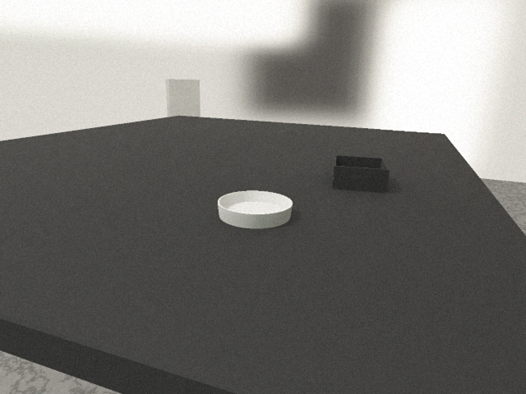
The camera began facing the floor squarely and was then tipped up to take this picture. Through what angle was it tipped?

Roughly 73°

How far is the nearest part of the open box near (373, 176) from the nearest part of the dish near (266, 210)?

Roughly 5 inches

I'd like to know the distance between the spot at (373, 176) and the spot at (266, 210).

Roughly 7 inches

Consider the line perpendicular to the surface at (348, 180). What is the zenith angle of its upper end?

Roughly 90°

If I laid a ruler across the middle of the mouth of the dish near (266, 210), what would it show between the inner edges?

Roughly 3 inches

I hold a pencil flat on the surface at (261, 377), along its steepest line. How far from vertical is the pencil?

Roughly 90°

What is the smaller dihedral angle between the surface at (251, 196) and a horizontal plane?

Roughly 84°

